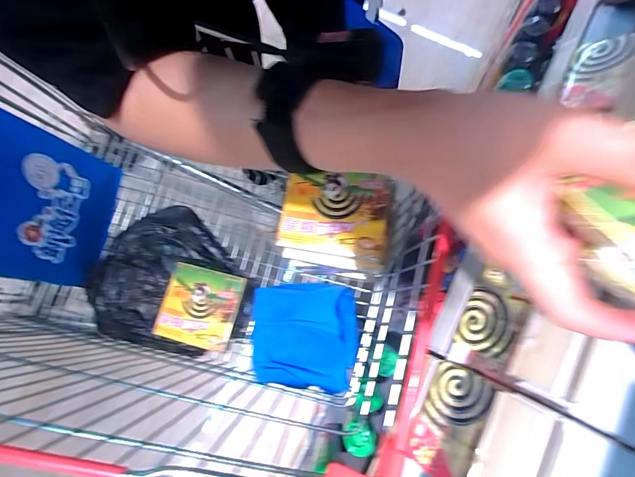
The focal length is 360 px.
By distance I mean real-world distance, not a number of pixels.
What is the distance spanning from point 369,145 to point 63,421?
38.8cm

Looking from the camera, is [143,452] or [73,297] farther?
[73,297]

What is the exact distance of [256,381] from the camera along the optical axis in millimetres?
583

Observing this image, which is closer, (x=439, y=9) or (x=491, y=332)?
(x=491, y=332)

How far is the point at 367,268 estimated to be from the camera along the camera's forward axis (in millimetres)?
488

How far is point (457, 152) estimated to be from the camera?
164 millimetres

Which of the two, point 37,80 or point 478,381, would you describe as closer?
point 478,381

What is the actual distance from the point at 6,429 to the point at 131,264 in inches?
16.95

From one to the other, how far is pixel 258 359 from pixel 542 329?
0.46m

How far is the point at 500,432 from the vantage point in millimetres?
266

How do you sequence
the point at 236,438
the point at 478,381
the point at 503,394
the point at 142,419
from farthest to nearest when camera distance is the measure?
the point at 236,438 > the point at 478,381 > the point at 142,419 > the point at 503,394

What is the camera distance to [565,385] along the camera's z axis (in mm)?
243

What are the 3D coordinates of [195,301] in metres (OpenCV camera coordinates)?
(-0.226, 0.117, 0.672)

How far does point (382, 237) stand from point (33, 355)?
0.51m

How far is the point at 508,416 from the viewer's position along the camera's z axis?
26.6cm

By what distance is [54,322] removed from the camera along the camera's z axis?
72.6 cm

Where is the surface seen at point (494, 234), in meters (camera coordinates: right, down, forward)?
(0.085, -0.002, 0.168)

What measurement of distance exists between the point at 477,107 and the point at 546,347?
0.20 metres

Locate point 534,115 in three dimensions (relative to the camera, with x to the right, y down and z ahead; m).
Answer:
(0.090, -0.051, 0.143)

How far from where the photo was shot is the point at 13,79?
0.66 meters

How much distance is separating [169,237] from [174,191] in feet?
0.38

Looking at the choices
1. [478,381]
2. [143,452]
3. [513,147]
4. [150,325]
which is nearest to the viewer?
[513,147]

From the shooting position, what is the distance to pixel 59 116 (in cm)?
74.4
